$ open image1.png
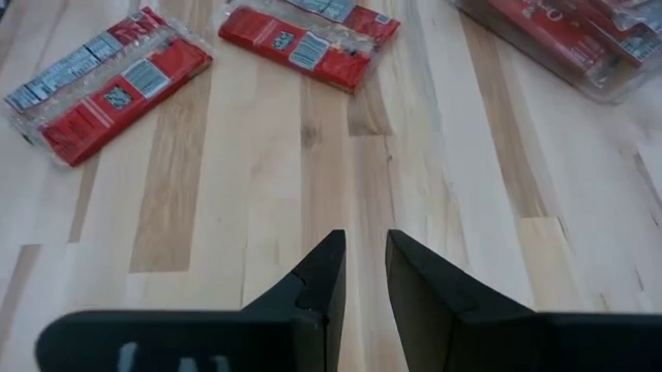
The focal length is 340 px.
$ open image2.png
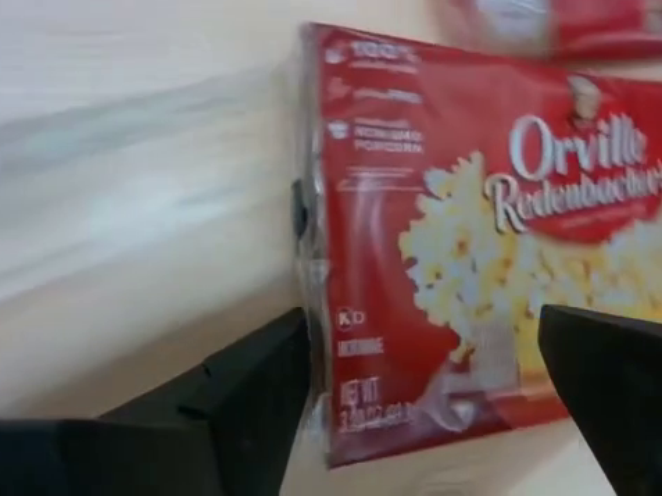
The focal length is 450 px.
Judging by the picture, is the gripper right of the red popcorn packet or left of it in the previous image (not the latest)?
right

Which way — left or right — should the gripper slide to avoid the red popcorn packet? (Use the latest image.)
left

